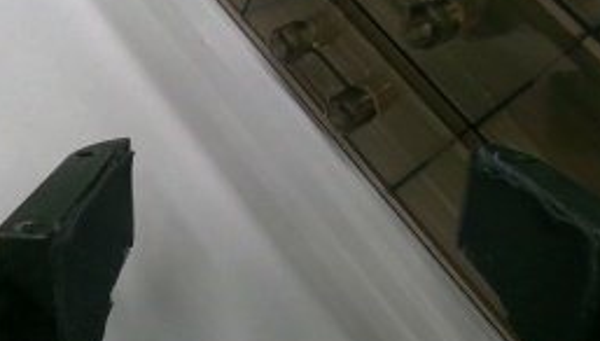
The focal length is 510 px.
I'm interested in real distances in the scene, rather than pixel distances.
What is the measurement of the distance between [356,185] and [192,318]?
2.39 inches

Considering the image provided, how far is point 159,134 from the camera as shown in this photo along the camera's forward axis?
13.2cm

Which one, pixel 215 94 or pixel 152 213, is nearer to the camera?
pixel 152 213

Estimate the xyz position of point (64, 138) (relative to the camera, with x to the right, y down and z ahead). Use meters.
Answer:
(-0.059, -0.008, 0.120)

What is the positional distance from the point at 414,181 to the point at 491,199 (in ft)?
0.184

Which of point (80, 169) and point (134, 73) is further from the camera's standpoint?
point (134, 73)

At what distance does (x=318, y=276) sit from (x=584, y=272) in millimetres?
72

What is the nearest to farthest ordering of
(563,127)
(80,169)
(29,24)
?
1. (80,169)
2. (563,127)
3. (29,24)

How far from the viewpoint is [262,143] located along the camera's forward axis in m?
0.143

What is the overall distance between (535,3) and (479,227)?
0.047 meters

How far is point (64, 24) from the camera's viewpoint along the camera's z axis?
135 millimetres

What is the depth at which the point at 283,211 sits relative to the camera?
13.6 centimetres

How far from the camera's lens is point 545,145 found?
4.51 inches

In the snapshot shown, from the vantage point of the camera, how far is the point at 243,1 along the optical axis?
153 mm

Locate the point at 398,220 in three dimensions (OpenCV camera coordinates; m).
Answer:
(0.027, 0.014, 0.150)

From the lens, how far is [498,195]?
0.276 feet

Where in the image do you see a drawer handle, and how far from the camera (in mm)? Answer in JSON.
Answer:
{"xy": [323, 71], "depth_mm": 140}

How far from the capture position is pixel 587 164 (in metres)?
0.111
